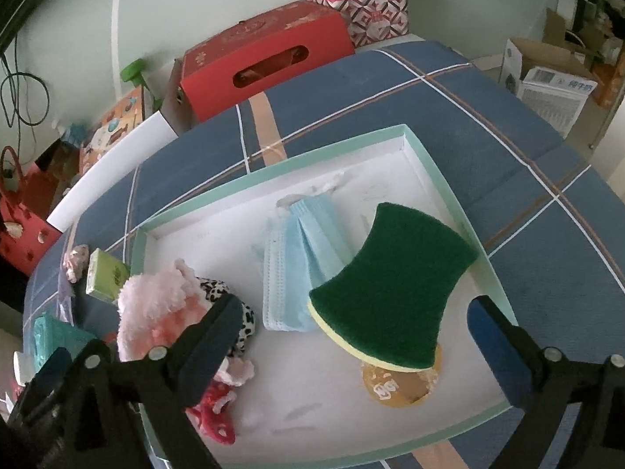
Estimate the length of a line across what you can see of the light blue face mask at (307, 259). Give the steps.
Physical span ≈ 9.3 cm
Opposite edges: (307, 331), (308, 196)
Span in pixels = √((308 − 307)² + (331 − 196)²) = 135 px
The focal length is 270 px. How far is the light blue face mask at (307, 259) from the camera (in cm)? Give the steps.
Depth = focal length × physical span ÷ span in pixels = 270 × 9.3 ÷ 135 = 18.6 cm
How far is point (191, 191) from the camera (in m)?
0.273
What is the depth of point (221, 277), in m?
0.210
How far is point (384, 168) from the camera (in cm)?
23.7
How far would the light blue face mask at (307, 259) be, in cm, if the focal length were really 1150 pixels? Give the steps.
Depth = focal length × physical span ÷ span in pixels = 1150 × 9.3 ÷ 135 = 79.2 cm
